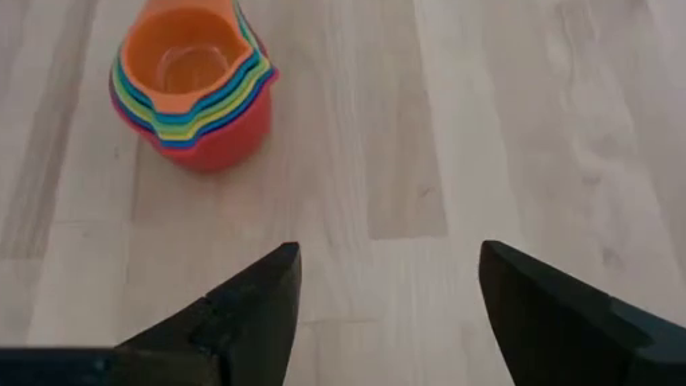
Which is closer: point [630, 244], point [655, 359]? Return JSON. Answer: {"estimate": "point [655, 359]"}
How far does point [46, 35] lie from the point of view of this shot, in inches? Return JSON. Answer: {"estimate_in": 12.0}
Check which of point [622, 222] and point [157, 2] is farther from the camera. Return JSON. Answer: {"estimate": "point [622, 222]"}
Measure the straight-line distance from point [622, 222] to point [590, 258]. Use inches. Return JSON. Answer: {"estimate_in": 1.4}
